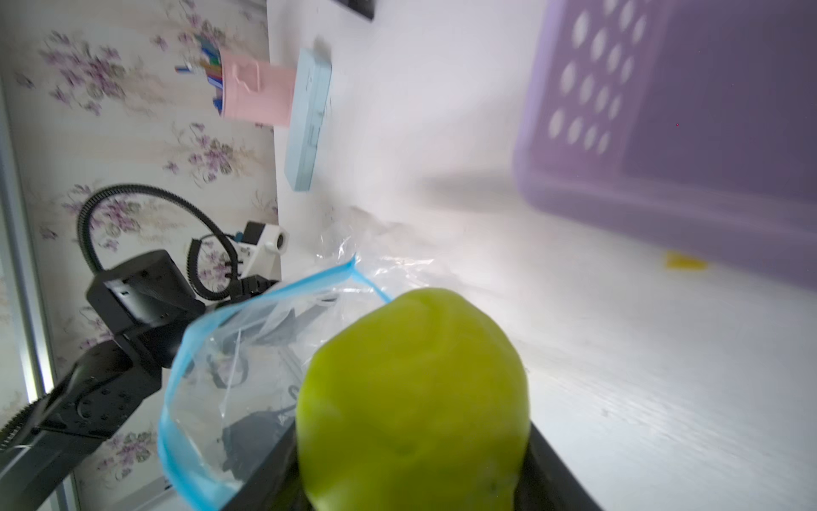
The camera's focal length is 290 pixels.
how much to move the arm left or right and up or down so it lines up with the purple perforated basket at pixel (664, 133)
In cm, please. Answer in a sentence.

The in-plane displacement between the gripper axis and the purple perforated basket at pixel (664, 133) amounts to 11.7 cm right and 7.5 cm up.

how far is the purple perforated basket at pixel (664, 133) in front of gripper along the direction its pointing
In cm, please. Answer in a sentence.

Only counting the approach direction, the purple perforated basket at pixel (664, 133) is forward of the fingertip plane by 8.1 cm.

